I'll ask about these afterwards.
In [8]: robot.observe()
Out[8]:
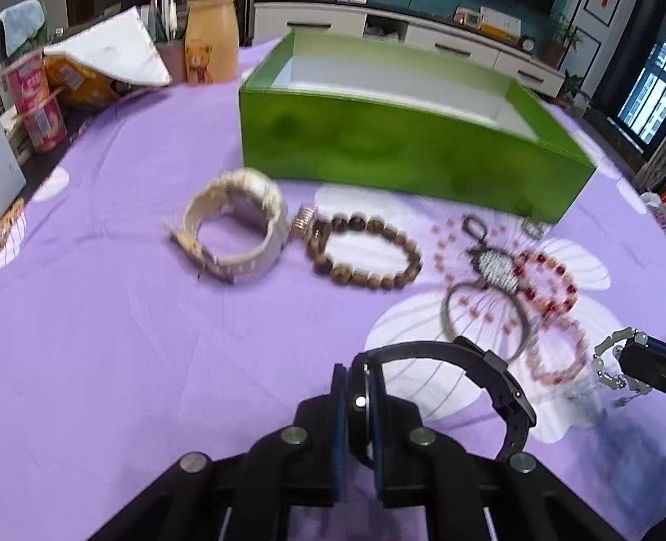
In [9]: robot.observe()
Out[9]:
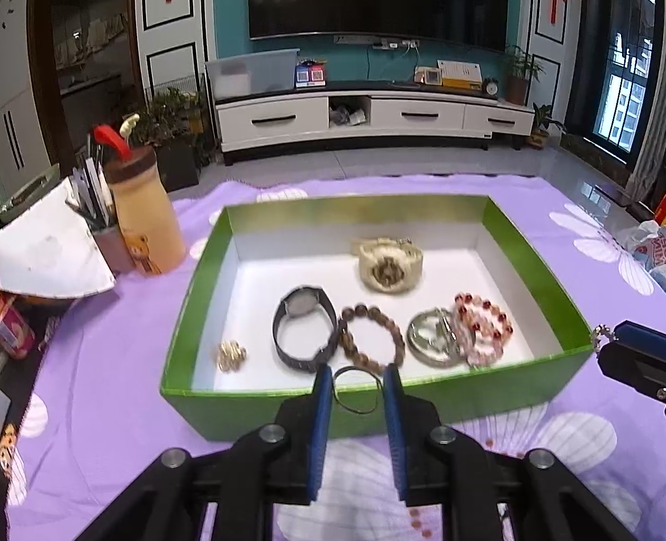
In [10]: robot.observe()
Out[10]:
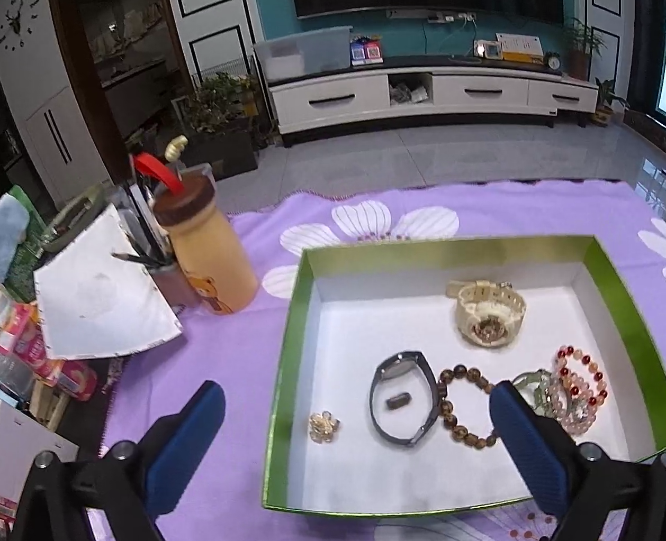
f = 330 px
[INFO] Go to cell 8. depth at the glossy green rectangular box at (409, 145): 8.1 inches
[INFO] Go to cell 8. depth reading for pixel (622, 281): 8.7 inches
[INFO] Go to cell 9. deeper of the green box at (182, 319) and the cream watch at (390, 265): the cream watch
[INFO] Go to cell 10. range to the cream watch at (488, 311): 9.3 inches
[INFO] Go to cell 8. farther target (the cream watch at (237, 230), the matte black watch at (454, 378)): the cream watch
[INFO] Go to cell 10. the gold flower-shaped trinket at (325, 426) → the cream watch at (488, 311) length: 6.1 inches
